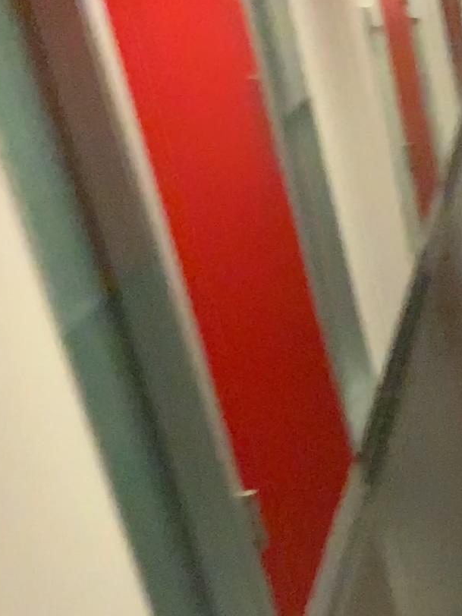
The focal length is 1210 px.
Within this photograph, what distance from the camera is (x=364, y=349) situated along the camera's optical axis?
3.89 m

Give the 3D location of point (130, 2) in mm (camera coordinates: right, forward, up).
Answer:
(-169, 2193, 526)

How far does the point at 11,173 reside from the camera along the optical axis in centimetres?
190

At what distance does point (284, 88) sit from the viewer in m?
3.31

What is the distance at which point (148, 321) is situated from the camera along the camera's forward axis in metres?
2.10

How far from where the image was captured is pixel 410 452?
11.1 ft

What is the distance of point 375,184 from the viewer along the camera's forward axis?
177 inches

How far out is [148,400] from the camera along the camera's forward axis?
6.99 feet

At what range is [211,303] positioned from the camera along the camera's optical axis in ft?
7.62

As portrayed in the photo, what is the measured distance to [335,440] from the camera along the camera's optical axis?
3219 millimetres
